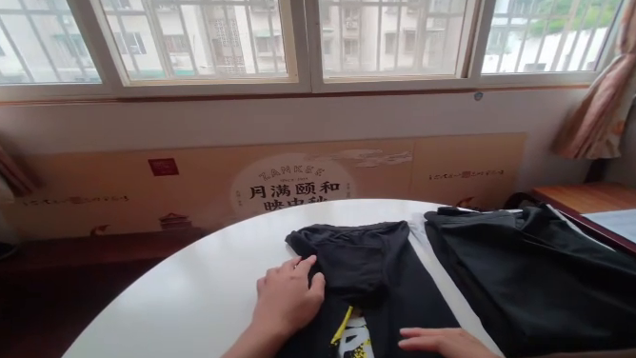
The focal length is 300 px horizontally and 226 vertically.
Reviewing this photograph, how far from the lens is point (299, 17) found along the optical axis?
3.709ft

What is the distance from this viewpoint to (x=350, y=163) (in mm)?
1425

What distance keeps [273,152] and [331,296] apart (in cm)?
103.3

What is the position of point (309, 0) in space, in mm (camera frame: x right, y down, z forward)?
(-27, -854, 1097)

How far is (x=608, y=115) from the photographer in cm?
129.4

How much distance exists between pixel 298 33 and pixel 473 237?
113.9 cm

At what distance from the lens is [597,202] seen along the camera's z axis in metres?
1.207

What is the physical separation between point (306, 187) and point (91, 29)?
1.082 m

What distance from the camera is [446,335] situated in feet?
0.971

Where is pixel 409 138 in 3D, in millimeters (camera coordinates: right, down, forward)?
(444, -260, 1445)

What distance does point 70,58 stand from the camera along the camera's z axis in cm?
155.4

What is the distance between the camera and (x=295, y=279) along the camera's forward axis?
418 millimetres

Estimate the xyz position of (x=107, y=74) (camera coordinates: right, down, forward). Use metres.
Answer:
(-0.757, -0.502, 1.149)

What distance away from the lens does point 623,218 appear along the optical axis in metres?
1.025

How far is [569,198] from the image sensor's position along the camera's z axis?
4.071 feet

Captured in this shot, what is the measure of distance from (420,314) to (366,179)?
3.670 feet
